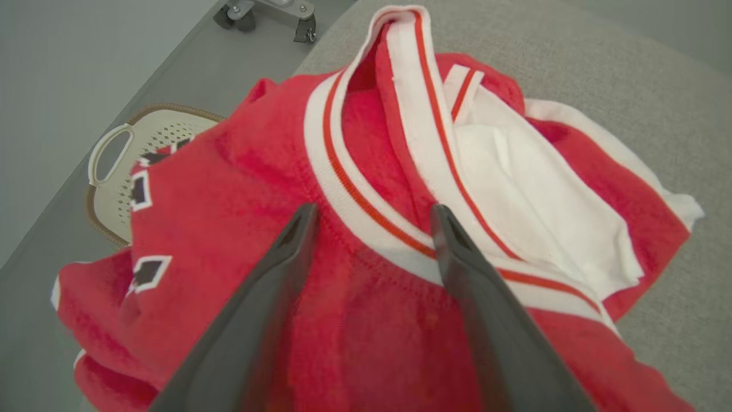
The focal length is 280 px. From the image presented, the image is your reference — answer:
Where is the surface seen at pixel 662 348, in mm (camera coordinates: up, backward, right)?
(-73, -125, 143)

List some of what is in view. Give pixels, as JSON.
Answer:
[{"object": "basket", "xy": [114, 166]}, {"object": "red-and-white garment", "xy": [229, 189]}]

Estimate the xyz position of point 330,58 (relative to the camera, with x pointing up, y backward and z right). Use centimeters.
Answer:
(10.5, -20.9, -2.6)

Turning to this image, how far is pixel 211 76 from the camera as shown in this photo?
664 mm

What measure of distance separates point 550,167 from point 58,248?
815 mm

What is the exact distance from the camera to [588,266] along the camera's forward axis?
11.8 cm

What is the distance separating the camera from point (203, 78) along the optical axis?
66.1 cm

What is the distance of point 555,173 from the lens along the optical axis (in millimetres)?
124

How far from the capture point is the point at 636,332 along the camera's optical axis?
0.128 m

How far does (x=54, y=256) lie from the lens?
0.525m

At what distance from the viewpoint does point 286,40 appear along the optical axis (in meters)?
0.715

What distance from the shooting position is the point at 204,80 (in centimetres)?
66.0
